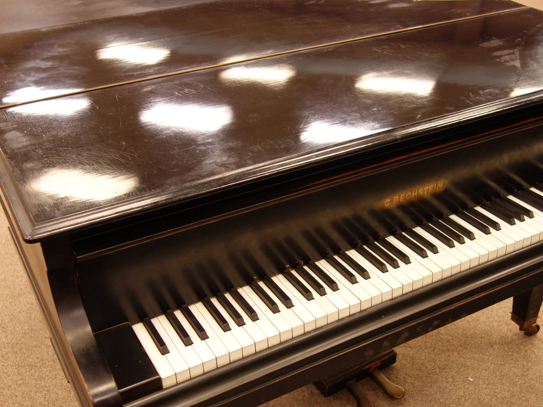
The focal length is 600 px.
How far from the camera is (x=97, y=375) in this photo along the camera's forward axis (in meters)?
1.18

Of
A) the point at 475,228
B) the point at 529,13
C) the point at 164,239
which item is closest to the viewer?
the point at 164,239

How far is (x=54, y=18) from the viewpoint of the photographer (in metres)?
2.52

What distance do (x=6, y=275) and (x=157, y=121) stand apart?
1.75m

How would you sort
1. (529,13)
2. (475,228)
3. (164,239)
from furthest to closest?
(529,13) > (475,228) > (164,239)

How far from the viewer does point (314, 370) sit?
4.61 feet

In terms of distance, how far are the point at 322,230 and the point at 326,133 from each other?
246mm

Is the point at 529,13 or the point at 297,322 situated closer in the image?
the point at 297,322

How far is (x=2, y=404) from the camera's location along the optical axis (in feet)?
7.43

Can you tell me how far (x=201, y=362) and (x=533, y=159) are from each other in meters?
1.16

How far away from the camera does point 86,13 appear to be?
8.44 feet

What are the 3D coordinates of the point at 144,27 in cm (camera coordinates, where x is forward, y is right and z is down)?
(232, -47, -66)

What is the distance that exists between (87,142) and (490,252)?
1064mm

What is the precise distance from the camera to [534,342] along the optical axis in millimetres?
2411

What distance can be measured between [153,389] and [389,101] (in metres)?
0.94

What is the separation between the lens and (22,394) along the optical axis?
2.30 metres

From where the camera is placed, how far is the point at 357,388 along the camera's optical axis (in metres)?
2.17

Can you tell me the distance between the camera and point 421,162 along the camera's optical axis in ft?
5.14

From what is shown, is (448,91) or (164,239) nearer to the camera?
(164,239)

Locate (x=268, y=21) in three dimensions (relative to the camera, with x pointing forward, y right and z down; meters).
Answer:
(2.31, -0.01, -0.69)

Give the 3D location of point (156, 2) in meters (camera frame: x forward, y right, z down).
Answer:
(2.70, -0.50, -0.88)

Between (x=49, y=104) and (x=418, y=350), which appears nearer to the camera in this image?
(x=49, y=104)

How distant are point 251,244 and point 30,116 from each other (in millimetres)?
685
